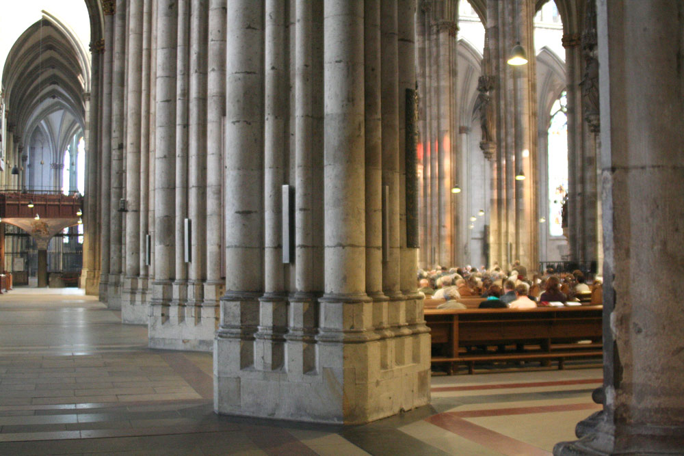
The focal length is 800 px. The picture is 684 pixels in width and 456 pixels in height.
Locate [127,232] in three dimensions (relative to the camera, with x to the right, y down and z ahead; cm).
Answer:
(-557, 12, 2069)

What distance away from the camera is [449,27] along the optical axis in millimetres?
34188

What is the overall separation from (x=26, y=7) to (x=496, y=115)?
106 ft

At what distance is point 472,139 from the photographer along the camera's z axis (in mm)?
58531

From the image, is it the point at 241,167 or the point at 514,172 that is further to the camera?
the point at 514,172

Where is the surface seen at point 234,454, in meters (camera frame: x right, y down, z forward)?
(-0.86, 1.81, 6.33)

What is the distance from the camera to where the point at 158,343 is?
1413 centimetres

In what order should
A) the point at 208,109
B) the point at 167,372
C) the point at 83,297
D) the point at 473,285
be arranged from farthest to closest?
the point at 83,297
the point at 473,285
the point at 208,109
the point at 167,372

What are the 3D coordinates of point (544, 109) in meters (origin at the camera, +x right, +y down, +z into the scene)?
(14.43, -8.45, 56.84)

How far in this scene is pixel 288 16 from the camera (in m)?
8.55

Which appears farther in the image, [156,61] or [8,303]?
[8,303]

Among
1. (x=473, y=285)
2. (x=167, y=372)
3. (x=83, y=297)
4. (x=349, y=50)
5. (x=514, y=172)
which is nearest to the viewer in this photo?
(x=349, y=50)

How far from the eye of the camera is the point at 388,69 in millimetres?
8648

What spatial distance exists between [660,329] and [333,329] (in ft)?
13.0

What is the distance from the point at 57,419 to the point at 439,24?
29.1 meters

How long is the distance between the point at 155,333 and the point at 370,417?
7487 mm

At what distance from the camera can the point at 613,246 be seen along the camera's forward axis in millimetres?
4434

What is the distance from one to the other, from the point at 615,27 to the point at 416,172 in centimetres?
439

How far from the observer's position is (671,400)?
429 centimetres

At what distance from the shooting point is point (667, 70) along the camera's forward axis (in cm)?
441

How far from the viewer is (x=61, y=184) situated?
7938 cm

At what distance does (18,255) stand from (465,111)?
35.7m

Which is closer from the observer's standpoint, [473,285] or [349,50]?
[349,50]
